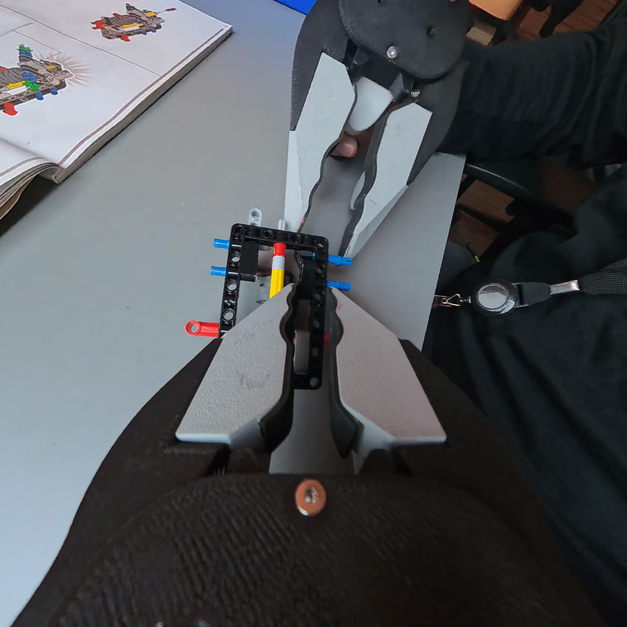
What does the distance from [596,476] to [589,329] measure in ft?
0.305

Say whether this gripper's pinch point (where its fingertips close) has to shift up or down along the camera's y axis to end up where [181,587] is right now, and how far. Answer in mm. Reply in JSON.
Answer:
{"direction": "down", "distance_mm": 56}

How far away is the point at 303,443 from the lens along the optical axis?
0.149m

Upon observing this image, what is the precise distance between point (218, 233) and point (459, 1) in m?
0.188

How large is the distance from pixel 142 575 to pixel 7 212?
0.736 ft

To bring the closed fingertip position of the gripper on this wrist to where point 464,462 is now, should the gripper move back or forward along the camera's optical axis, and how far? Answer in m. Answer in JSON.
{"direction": "back", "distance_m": 0.093}

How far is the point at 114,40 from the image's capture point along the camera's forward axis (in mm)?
237

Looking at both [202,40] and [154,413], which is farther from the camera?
[202,40]

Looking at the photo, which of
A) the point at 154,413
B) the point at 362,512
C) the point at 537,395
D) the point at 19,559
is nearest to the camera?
the point at 362,512

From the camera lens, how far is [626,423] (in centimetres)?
15.3

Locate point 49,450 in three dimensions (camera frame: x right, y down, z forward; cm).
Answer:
(-12.3, 6.4, 12.3)

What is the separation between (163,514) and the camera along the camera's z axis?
47 millimetres

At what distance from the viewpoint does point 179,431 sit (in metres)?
0.065

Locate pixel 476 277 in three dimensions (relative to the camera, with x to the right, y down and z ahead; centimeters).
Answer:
(16.7, -3.7, 27.0)

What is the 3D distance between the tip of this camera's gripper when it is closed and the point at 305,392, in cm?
6.4

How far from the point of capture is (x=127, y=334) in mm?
150

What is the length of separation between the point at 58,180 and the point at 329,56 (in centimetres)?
18.7

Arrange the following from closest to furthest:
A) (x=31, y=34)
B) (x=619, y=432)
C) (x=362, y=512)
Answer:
(x=362, y=512), (x=619, y=432), (x=31, y=34)

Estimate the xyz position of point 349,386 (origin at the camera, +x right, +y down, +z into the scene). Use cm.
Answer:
(1.1, 2.1, 7.7)

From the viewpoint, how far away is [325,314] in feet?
0.485

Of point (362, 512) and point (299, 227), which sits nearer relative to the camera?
point (362, 512)

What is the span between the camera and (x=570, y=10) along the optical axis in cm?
177.4

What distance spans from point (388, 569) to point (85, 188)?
250 millimetres

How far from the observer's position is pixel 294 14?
1.136 feet

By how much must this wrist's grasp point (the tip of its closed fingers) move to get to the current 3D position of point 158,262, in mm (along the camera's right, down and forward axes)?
(-100, -18, 19)

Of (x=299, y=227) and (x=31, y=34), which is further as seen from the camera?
(x=31, y=34)

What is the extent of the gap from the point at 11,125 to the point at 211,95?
0.149 metres
